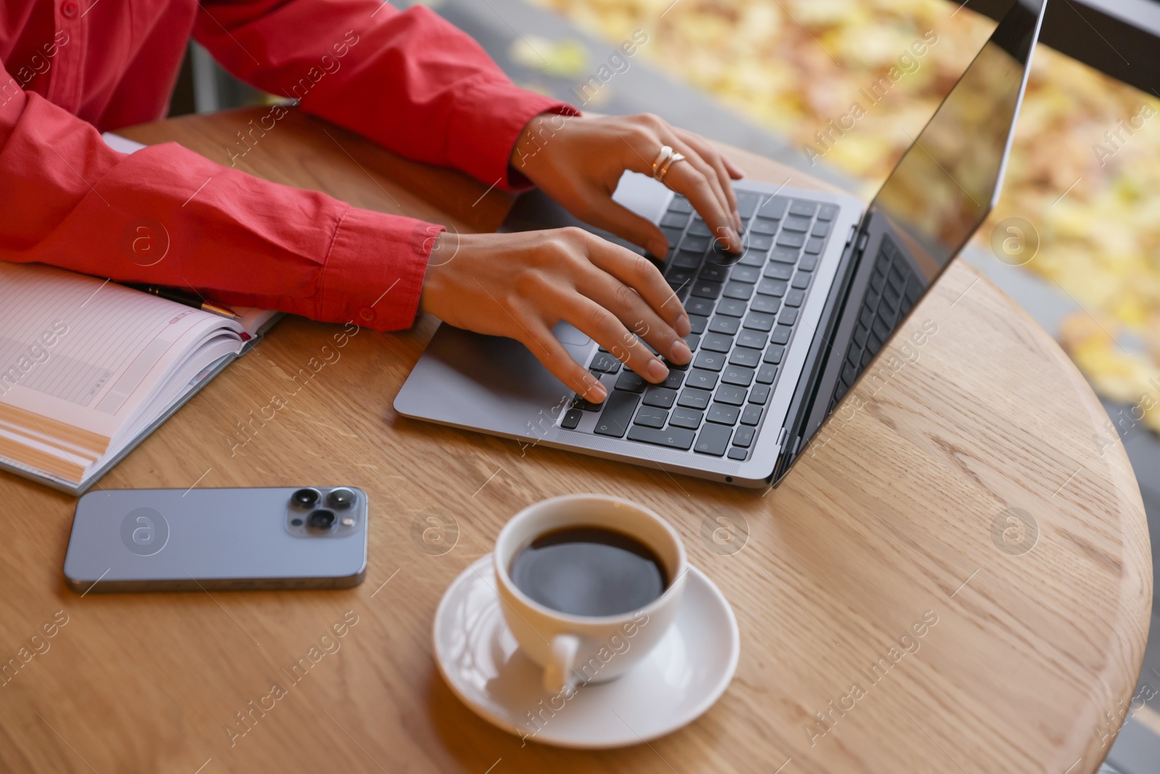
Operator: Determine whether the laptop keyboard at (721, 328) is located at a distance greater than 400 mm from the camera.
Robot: yes
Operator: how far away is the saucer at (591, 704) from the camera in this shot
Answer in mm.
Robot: 564
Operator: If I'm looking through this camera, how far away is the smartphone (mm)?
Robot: 633
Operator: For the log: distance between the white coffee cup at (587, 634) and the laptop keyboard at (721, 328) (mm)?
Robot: 301
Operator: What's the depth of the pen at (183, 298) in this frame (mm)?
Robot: 765
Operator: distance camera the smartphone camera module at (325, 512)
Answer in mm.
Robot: 645
